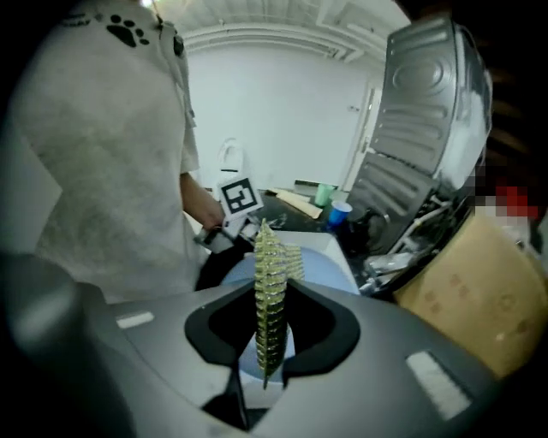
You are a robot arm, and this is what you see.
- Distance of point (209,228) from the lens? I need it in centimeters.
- About 23.7 cm.
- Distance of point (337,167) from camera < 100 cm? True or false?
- false
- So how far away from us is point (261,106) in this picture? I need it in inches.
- I'd estimate 60.8 in.
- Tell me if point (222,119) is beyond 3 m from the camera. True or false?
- false
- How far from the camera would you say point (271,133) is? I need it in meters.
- Depth: 1.791 m.
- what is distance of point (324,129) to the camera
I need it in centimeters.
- Its depth is about 178.4 cm.
